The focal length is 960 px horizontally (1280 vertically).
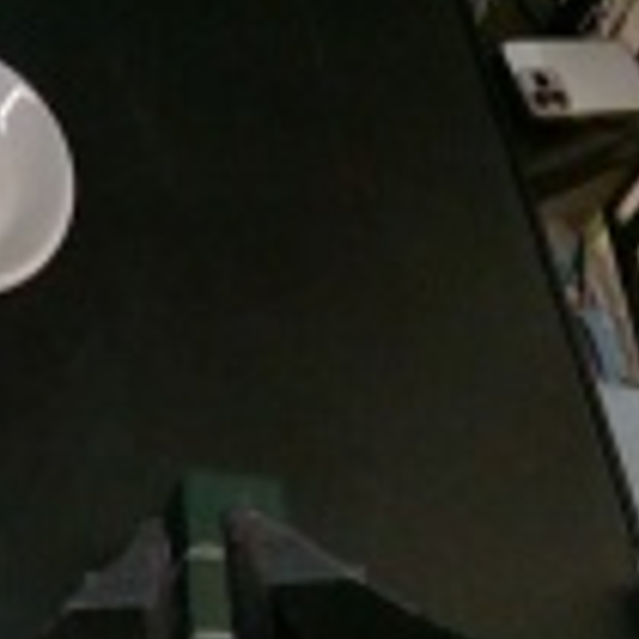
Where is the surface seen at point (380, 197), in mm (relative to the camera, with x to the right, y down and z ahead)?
(29, -45, 497)

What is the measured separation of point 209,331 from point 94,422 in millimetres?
67

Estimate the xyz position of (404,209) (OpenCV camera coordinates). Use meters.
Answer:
(0.042, -0.041, 0.500)

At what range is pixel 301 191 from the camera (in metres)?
0.473

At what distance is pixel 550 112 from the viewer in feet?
3.107

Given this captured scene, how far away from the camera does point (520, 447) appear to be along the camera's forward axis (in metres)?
0.460

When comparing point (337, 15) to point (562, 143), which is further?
point (562, 143)

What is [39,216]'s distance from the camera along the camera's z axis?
0.384 m

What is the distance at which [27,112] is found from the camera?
406 millimetres

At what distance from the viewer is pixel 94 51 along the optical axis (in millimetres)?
453

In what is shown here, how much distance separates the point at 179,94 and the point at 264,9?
83mm

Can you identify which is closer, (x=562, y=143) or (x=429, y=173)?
(x=429, y=173)

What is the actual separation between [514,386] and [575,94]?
55.4 cm

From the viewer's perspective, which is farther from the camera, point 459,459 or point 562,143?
point 562,143

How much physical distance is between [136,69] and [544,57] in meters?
0.610

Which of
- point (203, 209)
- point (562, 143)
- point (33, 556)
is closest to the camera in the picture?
point (33, 556)

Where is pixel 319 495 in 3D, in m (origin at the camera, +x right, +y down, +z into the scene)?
(-0.001, 0.055, 0.395)

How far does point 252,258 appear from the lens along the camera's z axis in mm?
438

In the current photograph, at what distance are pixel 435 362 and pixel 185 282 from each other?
12.4 centimetres

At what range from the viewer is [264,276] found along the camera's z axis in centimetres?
43.7

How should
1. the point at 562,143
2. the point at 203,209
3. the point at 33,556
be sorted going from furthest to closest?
1. the point at 562,143
2. the point at 203,209
3. the point at 33,556

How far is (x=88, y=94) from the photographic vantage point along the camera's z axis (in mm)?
439

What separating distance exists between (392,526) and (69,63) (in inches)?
8.54
